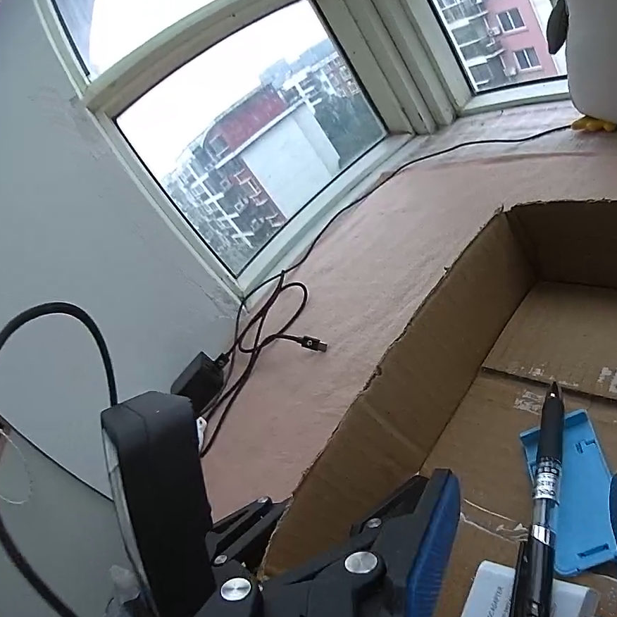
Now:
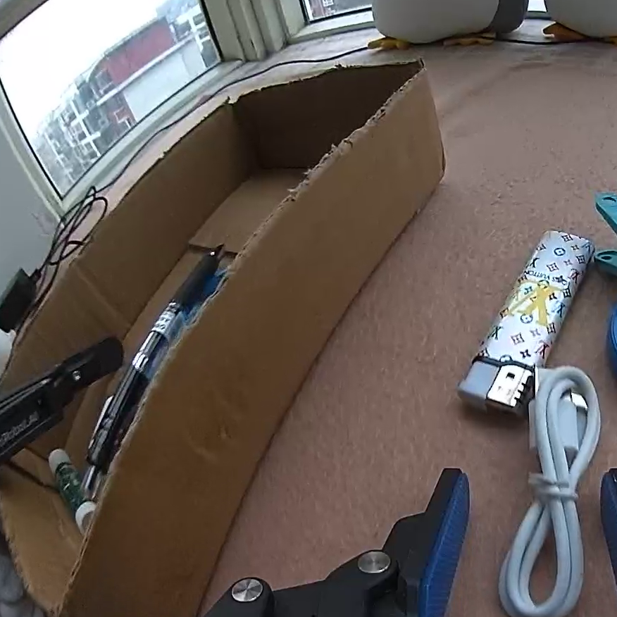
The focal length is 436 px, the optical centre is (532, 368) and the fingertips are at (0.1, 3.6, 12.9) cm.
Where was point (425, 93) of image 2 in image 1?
out of view
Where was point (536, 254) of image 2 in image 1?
out of view
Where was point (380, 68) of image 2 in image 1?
out of view
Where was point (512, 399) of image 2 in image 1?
out of view
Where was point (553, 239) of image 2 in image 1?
out of view
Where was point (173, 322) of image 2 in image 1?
[553, 480]
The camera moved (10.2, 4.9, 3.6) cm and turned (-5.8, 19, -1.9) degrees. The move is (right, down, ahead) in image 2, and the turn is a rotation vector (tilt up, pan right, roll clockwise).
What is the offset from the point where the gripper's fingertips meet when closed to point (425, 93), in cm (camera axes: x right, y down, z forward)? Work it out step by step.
Same point in image 1: out of view, so can't triangulate
Depth ≈ 15.9 cm
Right of the camera ≈ -4.7 cm
Down from the camera ≈ -12.0 cm
Offset = (right, down, depth) - fingertips = (-4.7, -12.0, 15.9) - (0.1, 3.6, 12.9) = (-4.8, -15.6, 3.0) cm
Would closing now pinch that exact spot? no
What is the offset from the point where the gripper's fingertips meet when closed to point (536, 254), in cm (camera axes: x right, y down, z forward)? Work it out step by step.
Same point in image 1: out of view, so can't triangulate
Depth ≈ 16.8 cm
Right of the camera = (x - centre x) · depth / focal length = (536 - 532) · 16.8 / 436 = 0.2 cm
Down from the camera = (y - centre y) · depth / focal length = (254 - 368) · 16.8 / 436 = -4.4 cm
Offset = (right, down, depth) - fingertips = (0.2, -4.4, 16.8) - (0.1, 3.6, 12.9) = (0.1, -8.0, 3.9) cm
Would closing now pinch that exact spot? no
